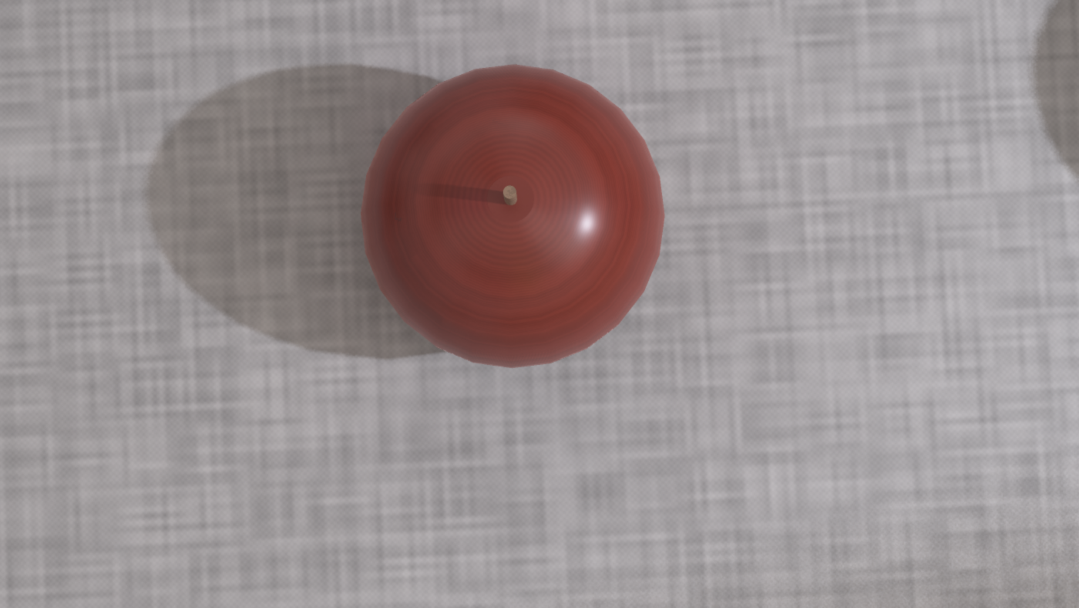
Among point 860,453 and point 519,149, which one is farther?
point 860,453

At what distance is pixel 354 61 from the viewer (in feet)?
1.357

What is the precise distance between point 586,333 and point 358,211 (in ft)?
0.238

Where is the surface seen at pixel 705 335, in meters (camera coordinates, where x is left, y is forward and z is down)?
(-0.038, 0.409, 0.007)

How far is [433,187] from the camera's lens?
1.165 feet

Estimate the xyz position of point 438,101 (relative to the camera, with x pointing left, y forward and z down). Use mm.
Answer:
(21, 364, -41)

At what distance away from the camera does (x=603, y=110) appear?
0.366m

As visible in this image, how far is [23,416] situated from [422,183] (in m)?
0.118

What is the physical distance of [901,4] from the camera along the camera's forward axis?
41.4 cm

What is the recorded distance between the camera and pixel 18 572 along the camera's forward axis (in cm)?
40.5

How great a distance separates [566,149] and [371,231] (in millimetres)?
45

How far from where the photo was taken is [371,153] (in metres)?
0.412

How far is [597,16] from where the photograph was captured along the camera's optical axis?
41.4cm

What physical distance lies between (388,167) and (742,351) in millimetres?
97

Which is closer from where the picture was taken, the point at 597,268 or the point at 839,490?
the point at 597,268

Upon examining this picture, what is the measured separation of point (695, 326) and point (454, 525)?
0.071 meters

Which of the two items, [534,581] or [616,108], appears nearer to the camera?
[616,108]

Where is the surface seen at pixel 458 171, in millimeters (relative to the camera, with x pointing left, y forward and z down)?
(16, 354, -26)

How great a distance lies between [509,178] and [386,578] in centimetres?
10.6

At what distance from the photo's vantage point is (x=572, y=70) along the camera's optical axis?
1.356ft

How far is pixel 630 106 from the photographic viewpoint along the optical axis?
1.354ft
